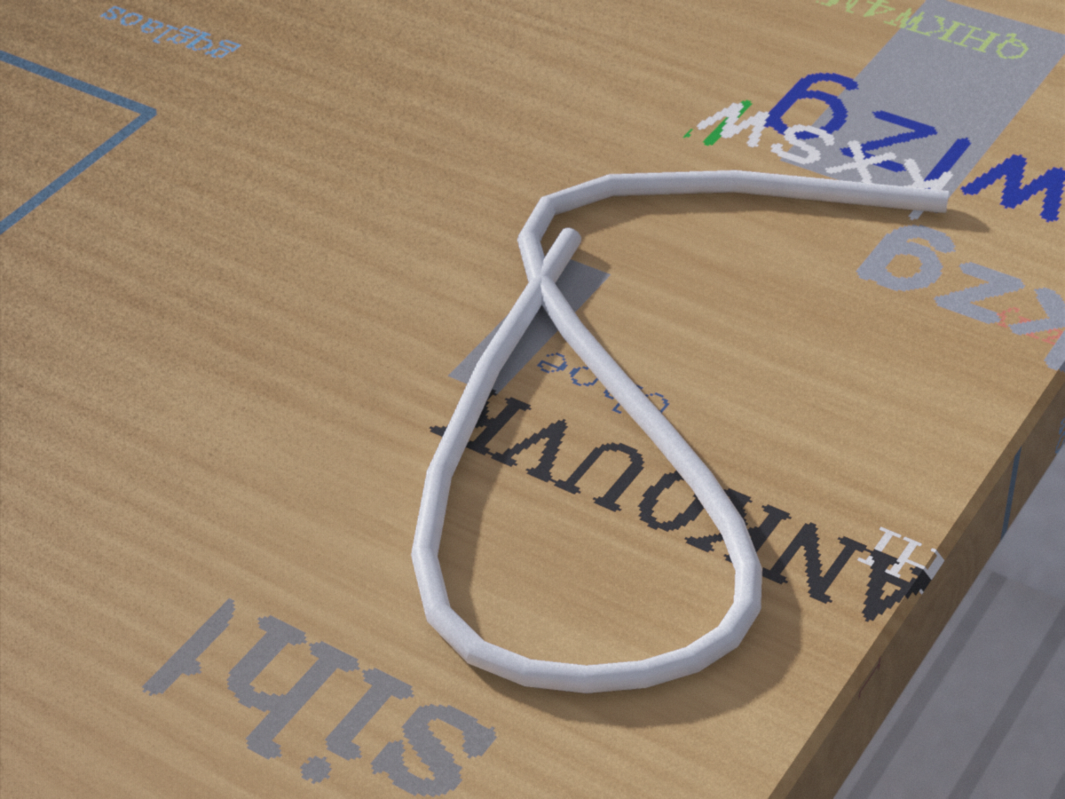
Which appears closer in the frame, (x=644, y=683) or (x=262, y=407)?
(x=644, y=683)

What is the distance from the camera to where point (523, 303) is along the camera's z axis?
1.477ft

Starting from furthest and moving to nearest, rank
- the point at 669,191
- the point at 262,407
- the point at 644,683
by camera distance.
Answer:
the point at 669,191, the point at 262,407, the point at 644,683

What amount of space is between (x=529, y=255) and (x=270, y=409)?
2.79 inches

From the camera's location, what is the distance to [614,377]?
0.43 meters

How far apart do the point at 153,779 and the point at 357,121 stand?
20.3cm

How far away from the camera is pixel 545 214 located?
0.47 metres

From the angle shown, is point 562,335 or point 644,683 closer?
point 644,683

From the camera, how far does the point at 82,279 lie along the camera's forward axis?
0.47 meters

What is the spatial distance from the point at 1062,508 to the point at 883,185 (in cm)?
100.5

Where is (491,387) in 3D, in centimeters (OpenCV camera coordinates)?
(-0.9, -0.3, 43.4)

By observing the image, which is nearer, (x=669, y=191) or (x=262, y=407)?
(x=262, y=407)

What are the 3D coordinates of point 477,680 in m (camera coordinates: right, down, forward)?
(-0.010, 0.052, 0.379)

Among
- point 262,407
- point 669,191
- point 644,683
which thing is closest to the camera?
point 644,683

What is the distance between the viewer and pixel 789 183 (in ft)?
1.57

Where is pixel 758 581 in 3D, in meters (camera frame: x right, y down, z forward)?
(0.043, 0.035, 0.389)

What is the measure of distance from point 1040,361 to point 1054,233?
4.5 cm

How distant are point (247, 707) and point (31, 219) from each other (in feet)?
0.54

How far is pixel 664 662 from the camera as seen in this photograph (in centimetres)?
37.4

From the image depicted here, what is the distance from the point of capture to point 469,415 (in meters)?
0.42

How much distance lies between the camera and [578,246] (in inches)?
18.46

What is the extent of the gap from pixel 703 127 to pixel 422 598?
168 mm

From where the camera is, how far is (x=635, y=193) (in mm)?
483
